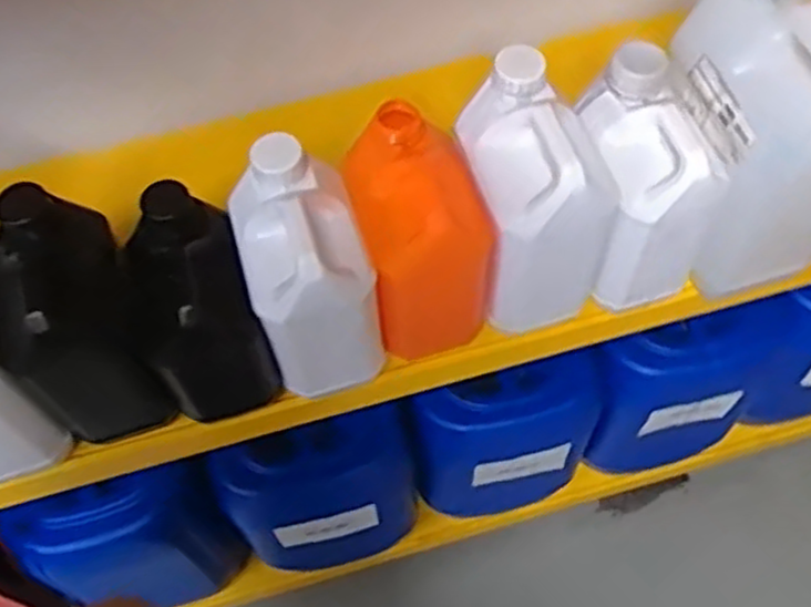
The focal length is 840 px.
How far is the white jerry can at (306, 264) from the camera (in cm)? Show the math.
Opposite edges: (263, 135), (347, 388)
Actual size ≈ 24.1 cm
Size in the image = sqrt((347 - 263)^2 + (388 - 135)^2) = 267 px
Distance from the camera = focal length * actual size / size in the image = 840 * 24.1 / 267 = 75.8 cm
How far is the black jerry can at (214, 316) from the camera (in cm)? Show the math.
Opposite edges: (153, 184), (229, 418)
Actual size ≈ 22.3 cm
Size in the image = sqrt((229 - 153)^2 + (418 - 184)^2) = 246 px
Distance from the camera = focal length * actual size / size in the image = 840 * 22.3 / 246 = 76.1 cm
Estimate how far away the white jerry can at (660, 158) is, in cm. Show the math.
Opposite edges: (636, 40), (661, 299)
Actual size ≈ 24.4 cm
Size in the image = sqrt((661 - 636)^2 + (299 - 40)^2) = 260 px
Distance from the camera = focal length * actual size / size in the image = 840 * 24.4 / 260 = 78.8 cm
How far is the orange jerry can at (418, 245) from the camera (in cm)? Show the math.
Opposite edges: (392, 100), (452, 349)
Actual size ≈ 23.7 cm
Size in the image = sqrt((452 - 392)^2 + (349 - 100)^2) = 256 px
Distance from the camera = focal length * actual size / size in the image = 840 * 23.7 / 256 = 77.8 cm
